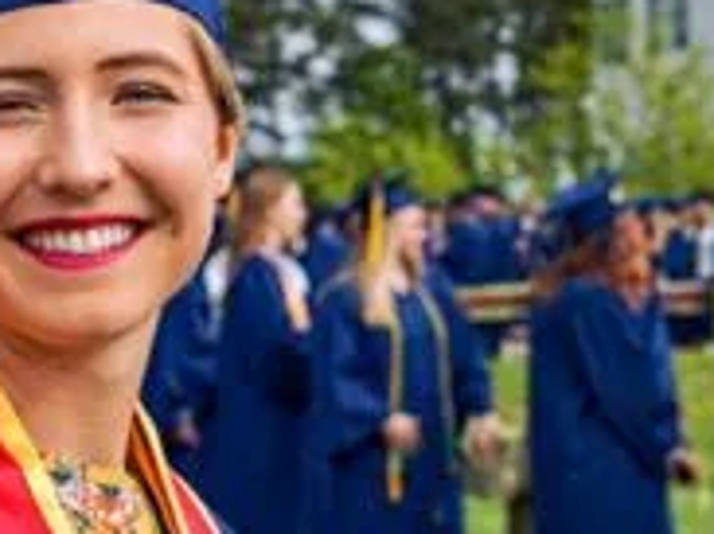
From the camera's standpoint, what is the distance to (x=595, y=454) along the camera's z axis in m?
9.05

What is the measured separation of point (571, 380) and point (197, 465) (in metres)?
3.23

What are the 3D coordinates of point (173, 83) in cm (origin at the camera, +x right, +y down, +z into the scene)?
(-14, -14, 219)

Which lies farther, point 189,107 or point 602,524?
point 602,524

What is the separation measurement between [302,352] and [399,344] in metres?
0.74

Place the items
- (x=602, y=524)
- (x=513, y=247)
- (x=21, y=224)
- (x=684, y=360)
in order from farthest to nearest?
(x=513, y=247), (x=684, y=360), (x=602, y=524), (x=21, y=224)

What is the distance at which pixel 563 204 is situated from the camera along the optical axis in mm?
9085

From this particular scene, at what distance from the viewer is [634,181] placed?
40.9 m

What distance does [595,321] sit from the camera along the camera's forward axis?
29.5 feet

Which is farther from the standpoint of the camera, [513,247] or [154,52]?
[513,247]

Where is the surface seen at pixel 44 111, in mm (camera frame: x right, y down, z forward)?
(-240, -120, 2142)

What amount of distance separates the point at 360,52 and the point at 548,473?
62.2 m

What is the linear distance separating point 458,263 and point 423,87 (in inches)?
1779

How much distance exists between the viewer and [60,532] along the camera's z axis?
83.3 inches

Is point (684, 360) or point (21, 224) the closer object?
point (21, 224)

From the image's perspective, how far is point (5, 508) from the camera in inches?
82.5

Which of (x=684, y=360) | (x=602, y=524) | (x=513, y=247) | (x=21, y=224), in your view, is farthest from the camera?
(x=513, y=247)

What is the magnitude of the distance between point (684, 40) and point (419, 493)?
121 feet

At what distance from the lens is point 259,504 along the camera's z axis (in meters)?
11.5

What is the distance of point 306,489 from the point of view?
433 inches

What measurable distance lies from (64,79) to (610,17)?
43204 mm

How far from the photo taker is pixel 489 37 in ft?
237

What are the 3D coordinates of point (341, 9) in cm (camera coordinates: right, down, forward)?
(-40, -666, 7170)
